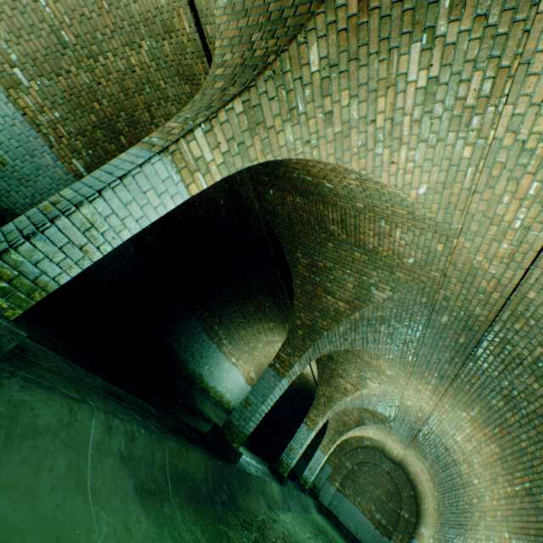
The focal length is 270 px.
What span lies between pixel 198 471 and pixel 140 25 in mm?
7364

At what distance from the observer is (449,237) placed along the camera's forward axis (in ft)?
12.8

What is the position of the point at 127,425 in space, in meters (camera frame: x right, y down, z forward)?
(-1.48, 1.59, 2.80)

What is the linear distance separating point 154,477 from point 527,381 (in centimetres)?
557

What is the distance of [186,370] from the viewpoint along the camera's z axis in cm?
1096

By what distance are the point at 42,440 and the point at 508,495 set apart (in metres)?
7.99

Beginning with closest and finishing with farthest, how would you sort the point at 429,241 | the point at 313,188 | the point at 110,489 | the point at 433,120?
the point at 110,489, the point at 433,120, the point at 429,241, the point at 313,188

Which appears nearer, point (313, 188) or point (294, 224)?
point (313, 188)

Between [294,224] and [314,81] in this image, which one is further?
[294,224]

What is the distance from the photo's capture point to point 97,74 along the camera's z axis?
209 inches

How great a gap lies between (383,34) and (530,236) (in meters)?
2.69

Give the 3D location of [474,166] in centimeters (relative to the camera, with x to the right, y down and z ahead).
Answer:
(230, -119, 308)

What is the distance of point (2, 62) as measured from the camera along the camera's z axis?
4609 millimetres

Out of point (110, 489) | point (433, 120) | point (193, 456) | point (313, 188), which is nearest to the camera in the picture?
point (110, 489)

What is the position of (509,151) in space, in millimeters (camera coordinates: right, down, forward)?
(2371, -1196, 2705)

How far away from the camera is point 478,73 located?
8.23 feet

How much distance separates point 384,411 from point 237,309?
279 inches

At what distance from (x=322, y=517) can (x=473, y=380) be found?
13.1m

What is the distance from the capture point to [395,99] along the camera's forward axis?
9.25 feet

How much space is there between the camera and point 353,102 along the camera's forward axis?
112 inches

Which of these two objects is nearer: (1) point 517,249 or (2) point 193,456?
(1) point 517,249

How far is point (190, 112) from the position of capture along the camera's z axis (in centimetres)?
262

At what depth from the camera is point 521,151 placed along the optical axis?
264 cm
